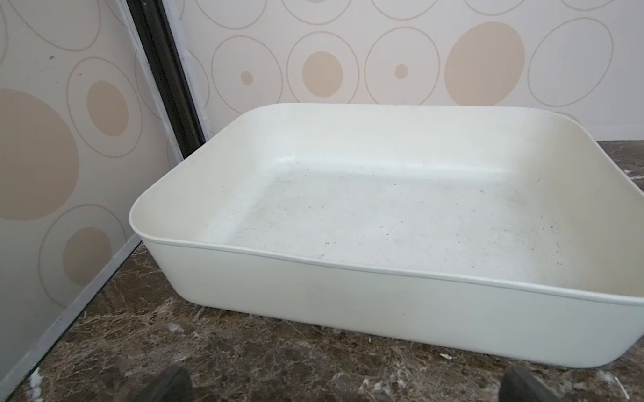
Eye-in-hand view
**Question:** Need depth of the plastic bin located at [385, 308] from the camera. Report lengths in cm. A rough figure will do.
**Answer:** 19

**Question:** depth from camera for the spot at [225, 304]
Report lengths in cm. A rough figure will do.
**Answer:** 24

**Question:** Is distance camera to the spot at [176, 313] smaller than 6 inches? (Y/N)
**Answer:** N

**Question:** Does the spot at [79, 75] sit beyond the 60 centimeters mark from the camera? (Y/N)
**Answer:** N

